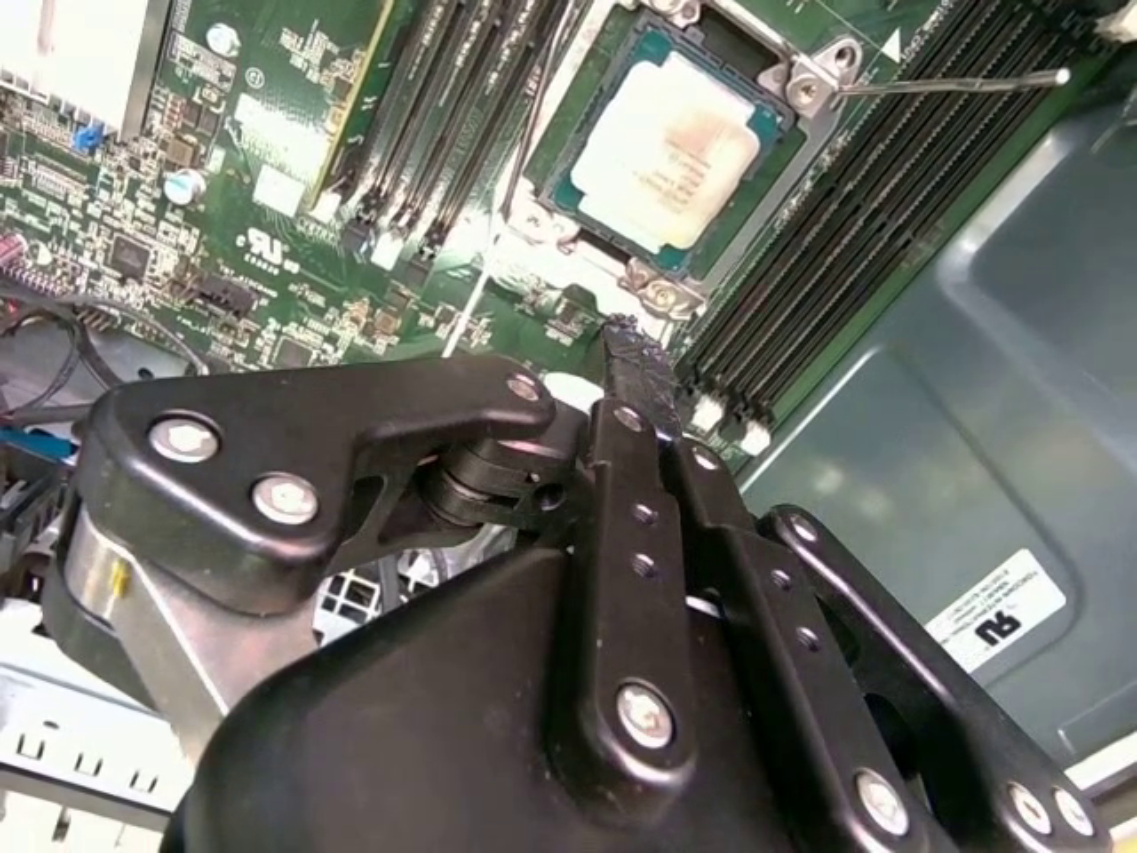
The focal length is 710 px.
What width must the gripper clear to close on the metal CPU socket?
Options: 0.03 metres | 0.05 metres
0.05 metres
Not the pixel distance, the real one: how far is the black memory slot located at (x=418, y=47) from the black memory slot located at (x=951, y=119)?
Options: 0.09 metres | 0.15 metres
0.15 metres
